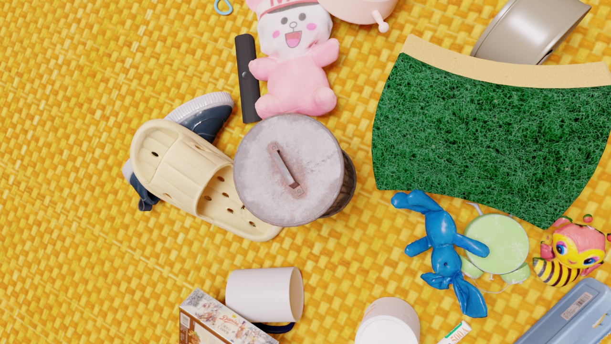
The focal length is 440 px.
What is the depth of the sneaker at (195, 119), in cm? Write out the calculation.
Opposite edges: (233, 101), (138, 207)
Physical span parallel to the image plane ≈ 22.8 cm
Apparent span = √((233 − 138)² + (207 − 101)²) = 142 px
Distance from the camera = focal length × physical span ÷ apparent span = 440 × 22.8 ÷ 142 = 70.6 cm
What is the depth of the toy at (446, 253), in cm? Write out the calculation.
Opposite edges: (396, 193), (486, 316)
Physical span parallel to the image plane ≈ 20.1 cm
Apparent span = √((486 − 396)² + (316 − 193)²) = 152 px
Distance from the camera = focal length × physical span ÷ apparent span = 440 × 20.1 ÷ 152 = 58.2 cm
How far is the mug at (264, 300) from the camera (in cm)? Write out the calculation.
Opposite edges: (224, 300), (303, 300)
Physical span parallel to the image plane ≈ 11.9 cm
Apparent span = 303 − 224 = 79 px
Distance from the camera = focal length × physical span ÷ apparent span = 440 × 11.9 ÷ 79 = 66.3 cm
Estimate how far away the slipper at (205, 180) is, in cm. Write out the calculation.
Opposite edges: (132, 137), (280, 231)
Physical span parallel to the image plane ≈ 25.6 cm
Apparent span = √((280 − 132)² + (231 − 137)²) = 175 px
Distance from the camera = focal length × physical span ÷ apparent span = 440 × 25.6 ÷ 175 = 64.4 cm
